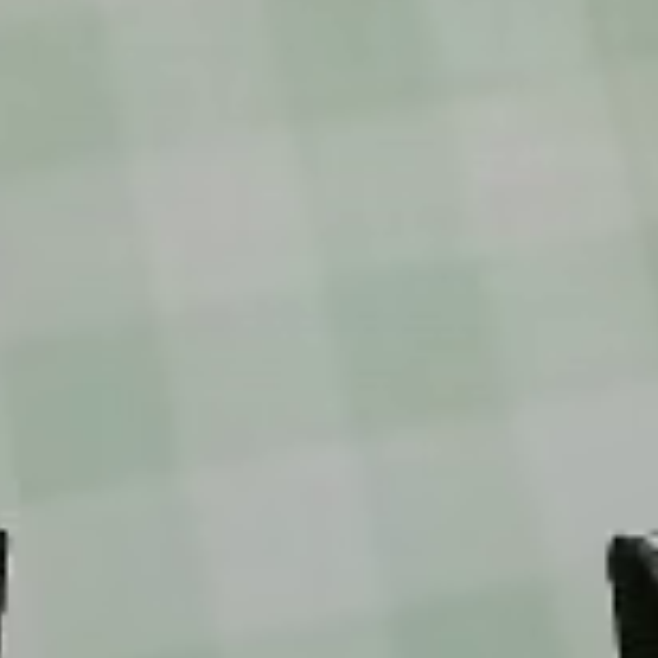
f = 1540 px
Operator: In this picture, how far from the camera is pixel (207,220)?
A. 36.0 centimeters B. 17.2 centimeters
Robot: A
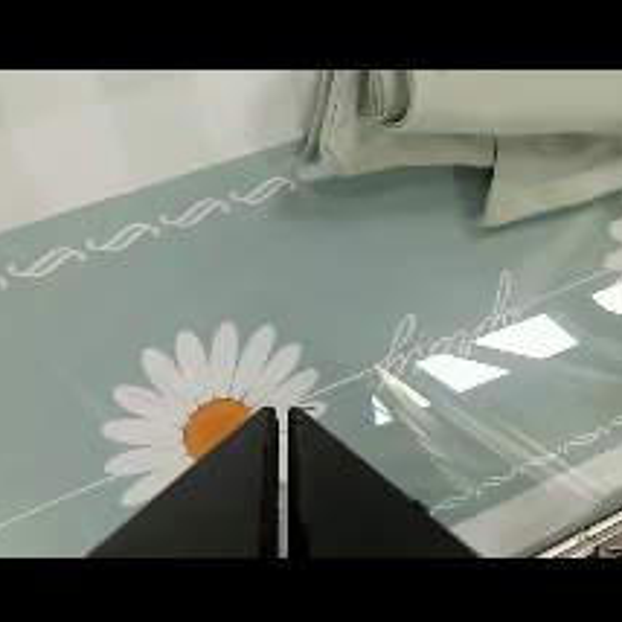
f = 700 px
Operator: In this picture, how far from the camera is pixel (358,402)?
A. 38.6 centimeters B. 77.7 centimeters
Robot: A
